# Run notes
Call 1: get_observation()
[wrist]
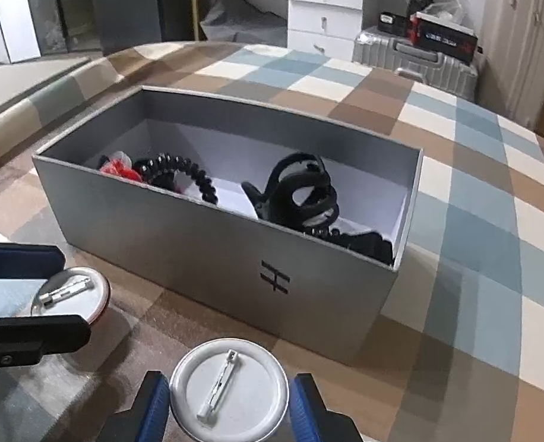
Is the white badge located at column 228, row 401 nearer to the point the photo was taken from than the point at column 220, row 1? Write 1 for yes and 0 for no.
1
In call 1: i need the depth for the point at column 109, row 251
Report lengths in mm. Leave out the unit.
181
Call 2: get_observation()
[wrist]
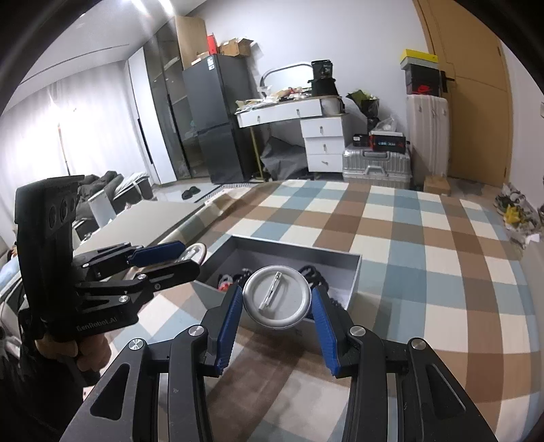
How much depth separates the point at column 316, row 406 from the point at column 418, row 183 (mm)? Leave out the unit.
1103
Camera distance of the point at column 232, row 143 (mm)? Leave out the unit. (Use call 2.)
1878
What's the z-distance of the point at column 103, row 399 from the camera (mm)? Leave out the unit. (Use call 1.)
130
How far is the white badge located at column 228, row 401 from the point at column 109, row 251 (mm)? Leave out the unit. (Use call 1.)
111
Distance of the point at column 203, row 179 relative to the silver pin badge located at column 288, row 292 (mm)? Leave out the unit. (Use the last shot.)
2702
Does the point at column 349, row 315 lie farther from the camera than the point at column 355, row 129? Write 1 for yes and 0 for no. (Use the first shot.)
0
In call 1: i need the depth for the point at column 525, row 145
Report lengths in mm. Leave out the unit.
377
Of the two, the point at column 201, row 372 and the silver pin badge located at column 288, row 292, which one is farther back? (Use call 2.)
silver pin badge located at column 288, row 292
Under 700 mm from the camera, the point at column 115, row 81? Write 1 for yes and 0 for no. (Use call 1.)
1
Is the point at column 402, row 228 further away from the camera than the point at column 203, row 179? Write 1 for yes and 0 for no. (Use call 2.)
0
